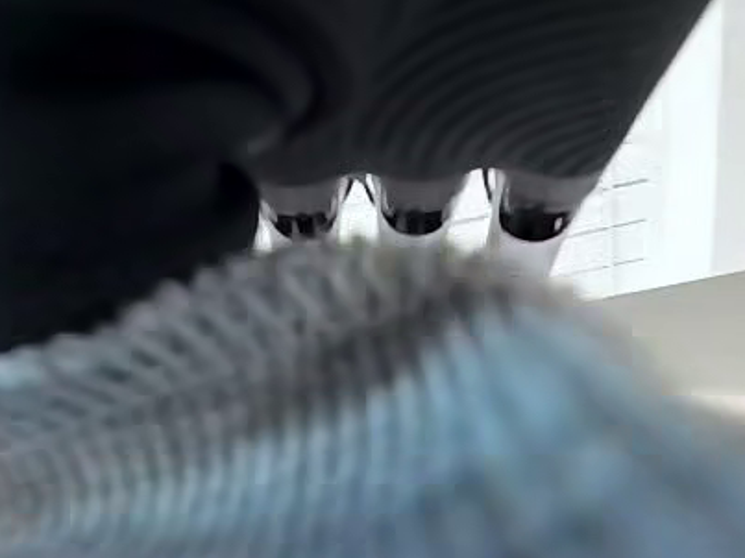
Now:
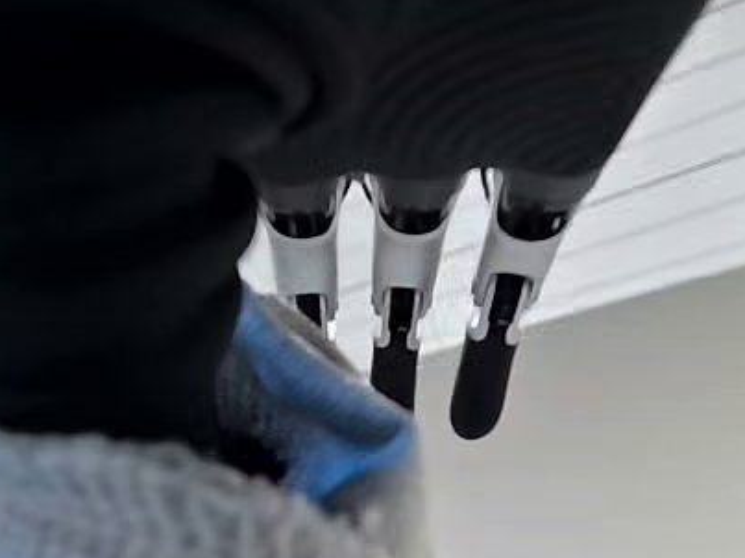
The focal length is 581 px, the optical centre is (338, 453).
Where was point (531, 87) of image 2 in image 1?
on the gripper
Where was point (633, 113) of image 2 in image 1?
on the gripper
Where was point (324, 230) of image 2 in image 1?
on the gripper
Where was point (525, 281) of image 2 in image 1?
on the gripper
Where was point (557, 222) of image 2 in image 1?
on the gripper
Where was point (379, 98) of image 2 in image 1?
on the gripper
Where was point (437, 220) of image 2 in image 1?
on the gripper
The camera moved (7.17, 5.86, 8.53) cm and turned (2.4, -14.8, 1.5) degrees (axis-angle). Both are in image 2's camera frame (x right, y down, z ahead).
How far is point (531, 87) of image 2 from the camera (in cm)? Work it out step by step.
Same point in image 1: it moves with the camera, so can't triangulate
Estimated depth ~ 6.8 cm
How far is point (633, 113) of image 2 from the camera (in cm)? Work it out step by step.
Same point in image 1: it moves with the camera, so can't triangulate
Estimated depth ~ 7.5 cm
